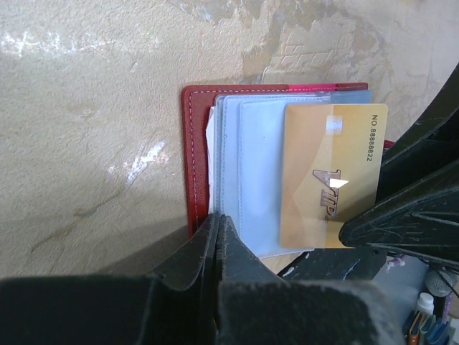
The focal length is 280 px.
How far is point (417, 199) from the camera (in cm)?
13.0
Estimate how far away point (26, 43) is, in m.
0.08
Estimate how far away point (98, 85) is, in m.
0.10
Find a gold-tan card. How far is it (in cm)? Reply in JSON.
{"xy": [333, 141], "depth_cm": 14.6}
